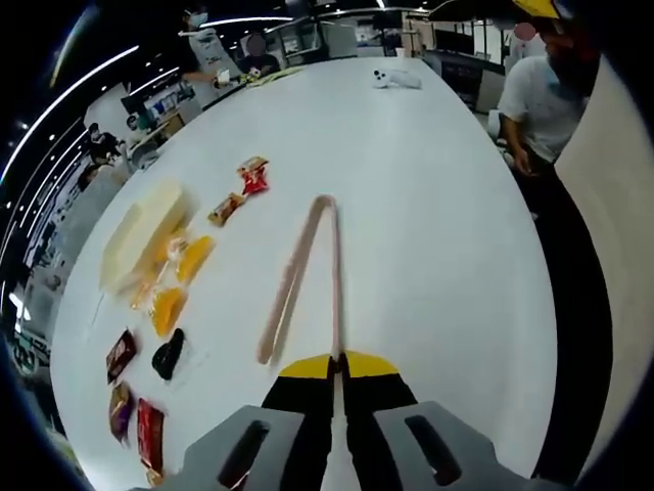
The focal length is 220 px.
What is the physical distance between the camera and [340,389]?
109 mm

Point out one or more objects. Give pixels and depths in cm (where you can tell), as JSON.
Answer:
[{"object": "person", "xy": [531, 103]}, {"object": "pale yellow container", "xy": [143, 227]}, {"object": "white controller", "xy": [393, 77], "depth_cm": 39.4}, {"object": "white table", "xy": [430, 205], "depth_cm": 17.4}]

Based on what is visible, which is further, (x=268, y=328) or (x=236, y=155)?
(x=236, y=155)

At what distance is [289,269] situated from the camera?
16.2 centimetres

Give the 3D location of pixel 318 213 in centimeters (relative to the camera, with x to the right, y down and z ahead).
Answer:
(-1.3, -3.5, 19.1)

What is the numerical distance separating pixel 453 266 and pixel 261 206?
0.19 m

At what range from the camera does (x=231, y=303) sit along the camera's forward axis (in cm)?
15.5

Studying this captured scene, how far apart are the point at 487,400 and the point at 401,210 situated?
0.16 m

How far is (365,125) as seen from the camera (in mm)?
287

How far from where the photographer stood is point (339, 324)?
5.20 inches

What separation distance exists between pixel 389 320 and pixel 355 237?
2.76 inches

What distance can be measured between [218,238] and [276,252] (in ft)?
0.25

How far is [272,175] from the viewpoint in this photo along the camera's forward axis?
24.6cm

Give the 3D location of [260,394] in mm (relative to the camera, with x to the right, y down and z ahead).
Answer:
(-46, 91, 112)

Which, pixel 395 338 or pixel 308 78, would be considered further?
pixel 308 78

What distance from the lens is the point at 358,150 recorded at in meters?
0.24

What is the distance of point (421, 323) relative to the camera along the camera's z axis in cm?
12.2

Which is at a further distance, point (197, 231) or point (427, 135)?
point (427, 135)
